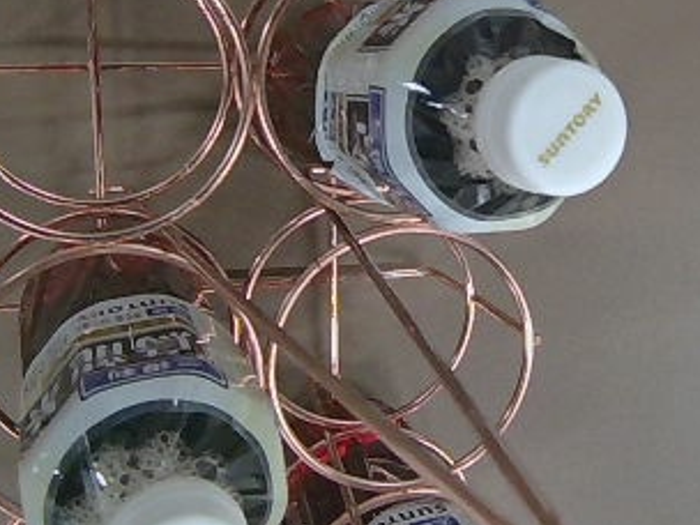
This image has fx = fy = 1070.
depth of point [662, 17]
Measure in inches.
17.9
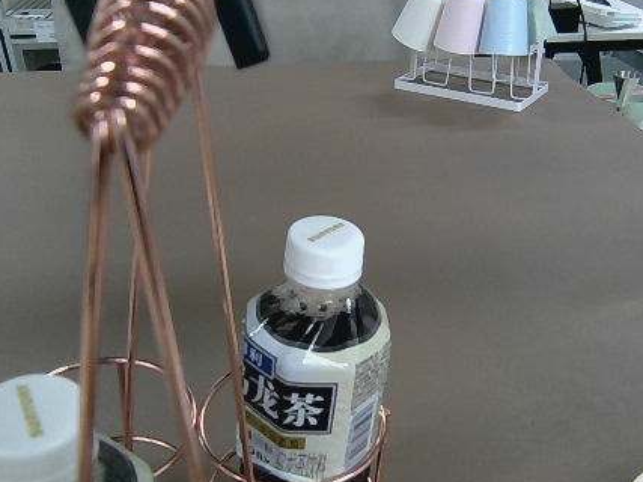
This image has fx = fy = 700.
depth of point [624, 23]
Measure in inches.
80.3
